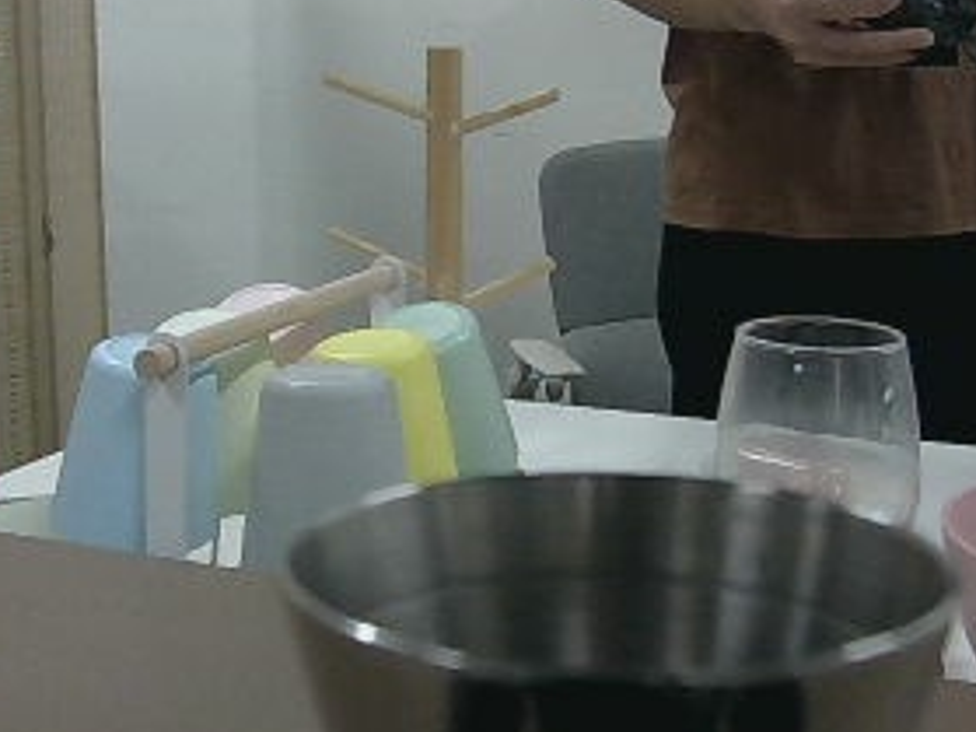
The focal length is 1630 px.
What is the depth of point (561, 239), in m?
2.236
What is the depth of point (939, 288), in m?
1.449
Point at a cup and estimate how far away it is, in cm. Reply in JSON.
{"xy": [820, 394], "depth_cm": 58.2}
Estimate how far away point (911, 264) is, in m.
1.447
